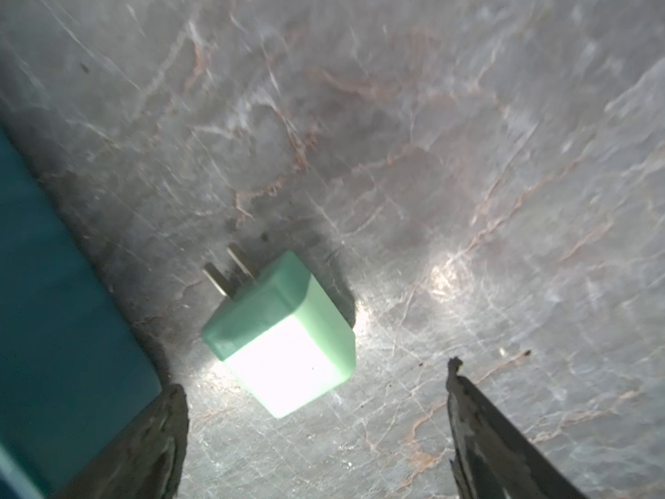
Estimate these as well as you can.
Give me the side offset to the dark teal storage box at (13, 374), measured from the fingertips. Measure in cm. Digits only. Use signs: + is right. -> -8.8
